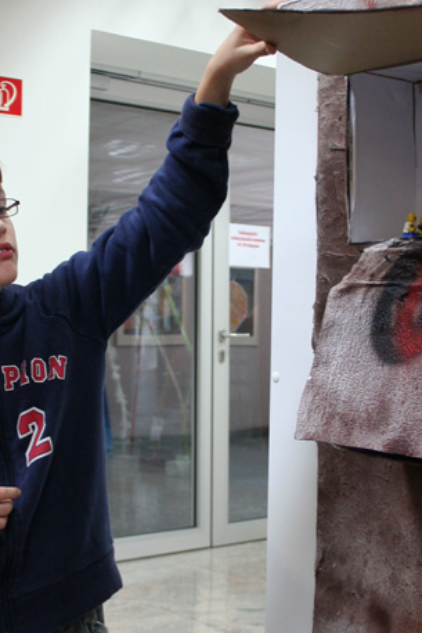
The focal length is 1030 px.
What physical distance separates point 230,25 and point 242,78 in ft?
1.20

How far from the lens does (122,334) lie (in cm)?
470

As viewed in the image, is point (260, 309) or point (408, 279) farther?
point (260, 309)

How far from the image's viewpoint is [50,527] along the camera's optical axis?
4.50ft

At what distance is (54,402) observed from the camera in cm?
140

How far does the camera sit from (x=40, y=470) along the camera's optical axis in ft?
4.48

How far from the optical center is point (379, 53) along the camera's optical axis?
1181 mm

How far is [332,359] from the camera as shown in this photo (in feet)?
3.92

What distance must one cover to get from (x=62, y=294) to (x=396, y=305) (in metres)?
0.51

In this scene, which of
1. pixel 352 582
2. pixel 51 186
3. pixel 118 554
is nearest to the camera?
pixel 352 582

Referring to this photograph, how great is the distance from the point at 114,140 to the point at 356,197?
138 inches

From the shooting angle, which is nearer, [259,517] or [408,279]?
[408,279]

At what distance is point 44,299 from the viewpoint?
1447 mm

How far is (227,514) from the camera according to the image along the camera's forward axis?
16.3 feet

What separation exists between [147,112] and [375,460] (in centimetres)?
366

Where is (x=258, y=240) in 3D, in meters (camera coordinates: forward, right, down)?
(5.13, 0.24, -0.38)

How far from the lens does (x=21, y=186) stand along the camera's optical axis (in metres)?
3.70

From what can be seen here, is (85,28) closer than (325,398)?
No

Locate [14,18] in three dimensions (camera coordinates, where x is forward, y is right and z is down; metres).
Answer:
(3.69, -0.70, -1.06)

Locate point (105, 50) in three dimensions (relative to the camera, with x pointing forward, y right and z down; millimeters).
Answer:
(4197, -427, -1079)

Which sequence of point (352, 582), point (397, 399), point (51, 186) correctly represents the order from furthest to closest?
point (51, 186), point (352, 582), point (397, 399)

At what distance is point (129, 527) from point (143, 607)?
32.5 inches

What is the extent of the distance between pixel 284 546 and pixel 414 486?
278 mm
